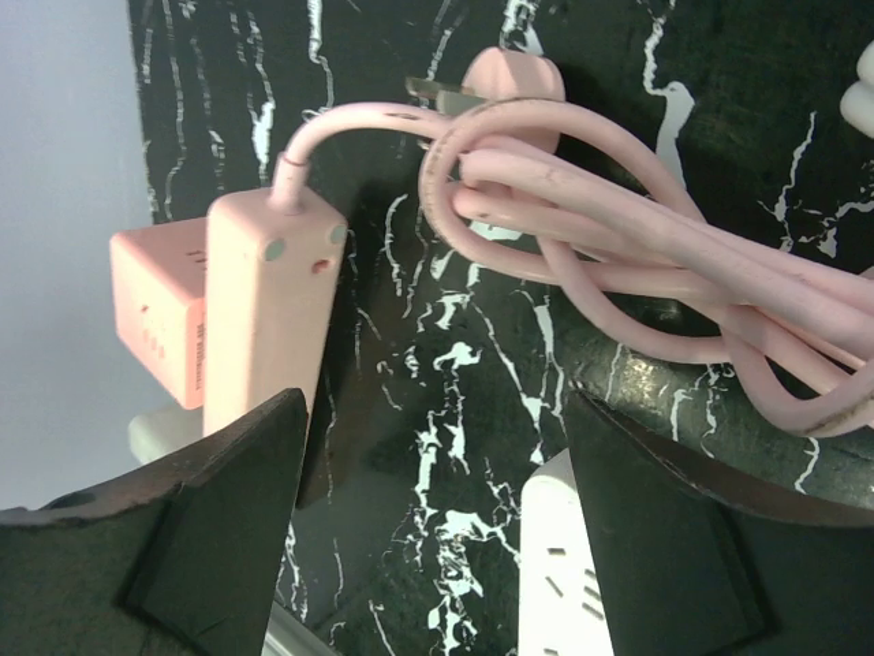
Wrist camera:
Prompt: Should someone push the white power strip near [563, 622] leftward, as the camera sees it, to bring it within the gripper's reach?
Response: Yes.

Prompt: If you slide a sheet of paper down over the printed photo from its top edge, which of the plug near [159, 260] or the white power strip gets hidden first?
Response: The plug.

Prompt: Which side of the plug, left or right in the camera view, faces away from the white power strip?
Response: Left.

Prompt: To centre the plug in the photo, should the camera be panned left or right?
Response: Left.

